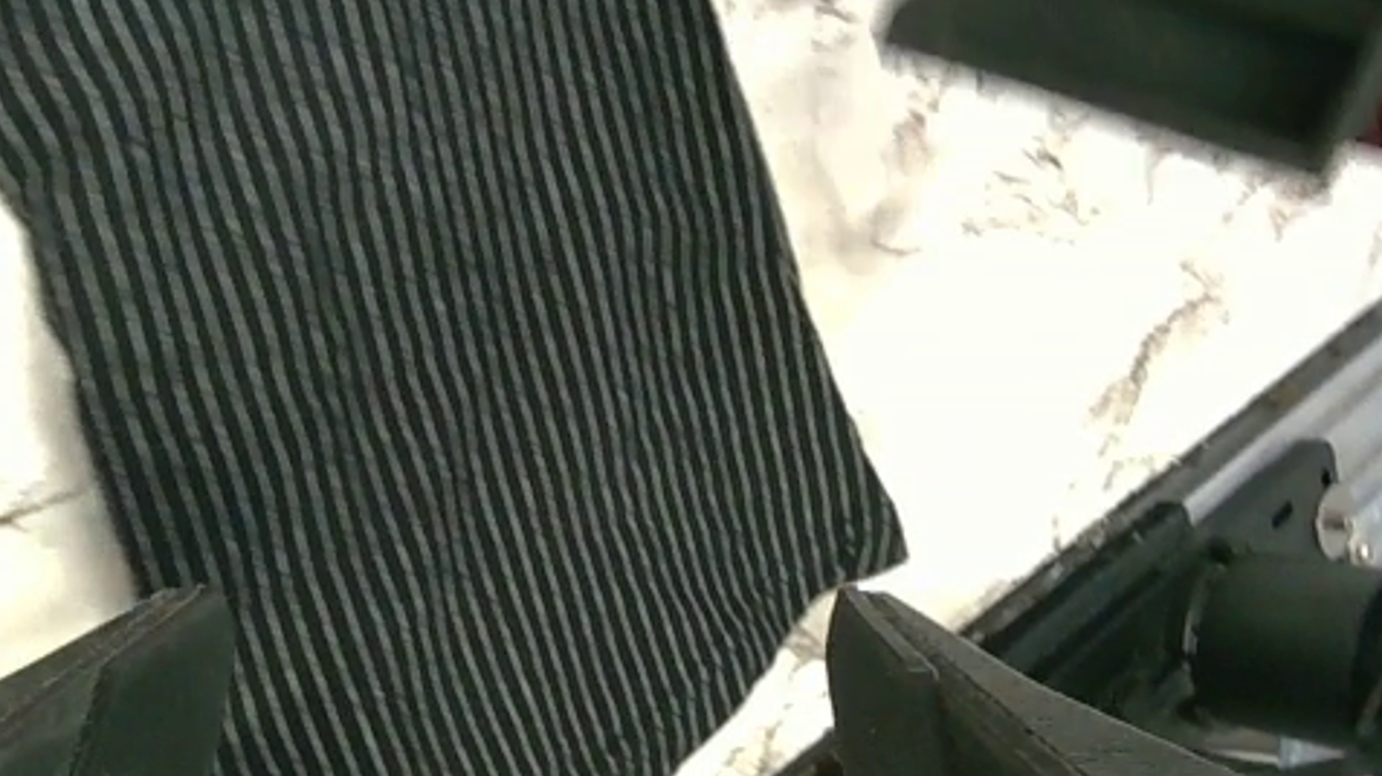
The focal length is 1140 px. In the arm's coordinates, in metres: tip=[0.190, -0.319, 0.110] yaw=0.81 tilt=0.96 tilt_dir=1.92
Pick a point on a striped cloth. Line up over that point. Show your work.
Striped cloth: pixel (346, 62)
Where the gripper would land: (292, 550)
Gap right in the image ≈ 0.011 m
Gap up in the image ≈ 0.097 m
Image right, in the arm's axes = (cos(yaw), sin(yaw)) = (cos(0.81), sin(0.81)) = (0.689, 0.724)
Image up, in the arm's axes = (-sin(yaw), cos(yaw)) = (-0.724, 0.689)
Move = gap right × image right + gap up × image up = 0.011 × (0.689, 0.724) + 0.097 × (-0.724, 0.689) = (-0.063, 0.075) m
New position = tip + move = (0.190, -0.319) + (-0.063, 0.075) = (0.127, -0.244) m
Distance to move = √((-0.063)² + 0.075²) = 0.098 m
Lined up already (within 0.02 m)? 0.098 ≥ 0.02, so no
